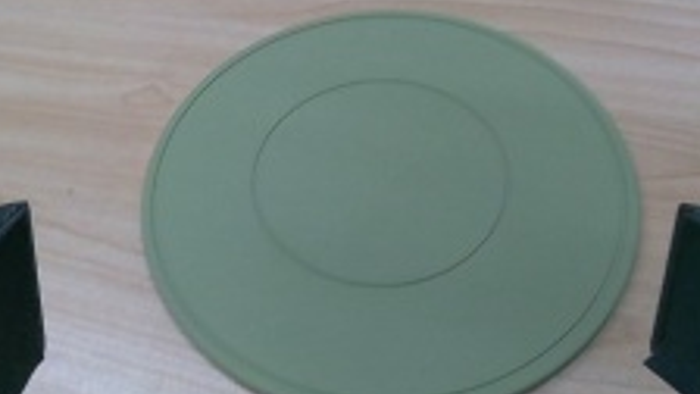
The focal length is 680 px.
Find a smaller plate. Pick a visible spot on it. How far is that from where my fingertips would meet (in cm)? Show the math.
Where the fingertips would meet: pixel (339, 236), depth ≈ 11.2 cm
Smaller plate: pixel (392, 204), depth ≈ 21.8 cm
Ahead = object depth - fingertip depth = 21.8 - 11.2 = 10.6 cm
Right of the fingertips ≈ 2.6 cm
Down from the fingertips ≈ -0.2 cm
Distance = sqrt(ahead^2 + right^2 + down^2) = sqrt(10.6^2 + 2.6^2 + (-0.2)^2) = 10.9 cm
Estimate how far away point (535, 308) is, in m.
0.19
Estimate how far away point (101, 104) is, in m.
0.27
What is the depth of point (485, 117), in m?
0.23
